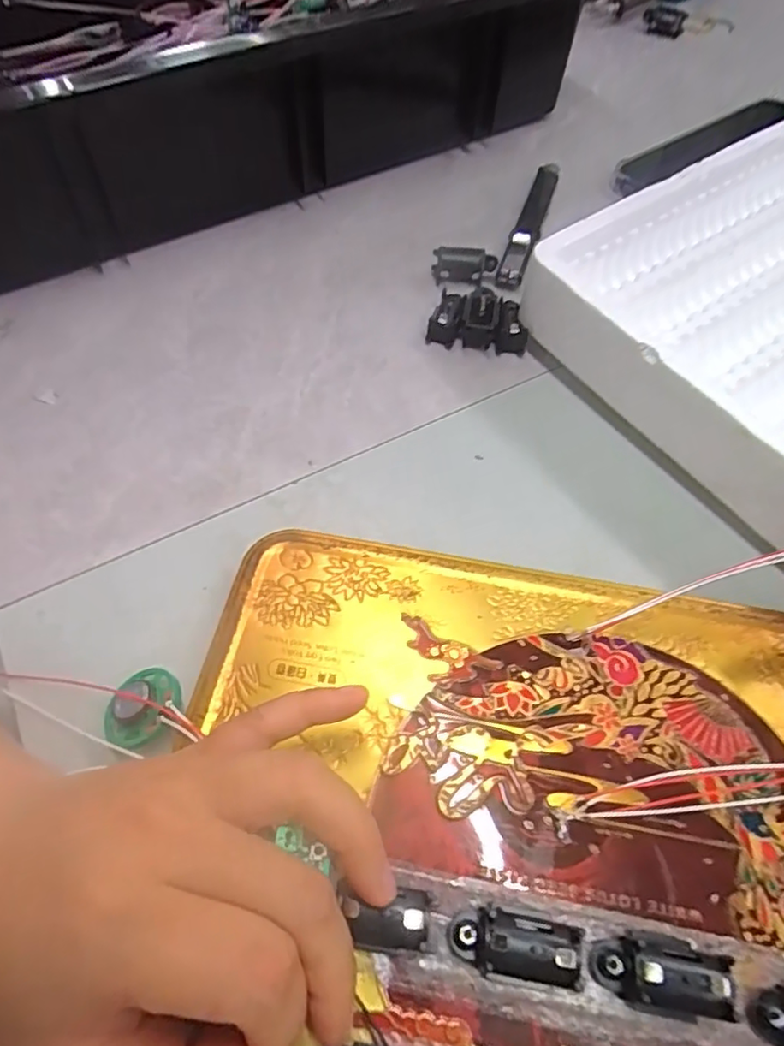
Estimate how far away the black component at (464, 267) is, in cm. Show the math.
Edges: (432, 265), (497, 265)
True size ≈ 3.7 cm
Size in the image = 497 − 432 = 65 px
Focal length ≈ 610 px
Distance from the camera = focal length × true size ÷ size in the image = 610 × 3.7 ÷ 65 = 34.7 cm
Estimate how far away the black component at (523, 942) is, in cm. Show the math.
Edges: (448, 933), (581, 956)
True size ≈ 3.7 cm
Size in the image = √((581 − 448)² + (956 − 933)²) = 135 px
Distance from the camera = focal length × true size ÷ size in the image = 610 × 3.7 ÷ 135 = 16.7 cm
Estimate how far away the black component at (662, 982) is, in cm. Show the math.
Edges: (587, 961), (735, 989)
True size ≈ 4.1 cm
Size in the image = √((735 − 587)² + (989 − 961)²) = 151 px
Distance from the camera = focal length × true size ÷ size in the image = 610 × 4.1 ÷ 151 = 16.6 cm
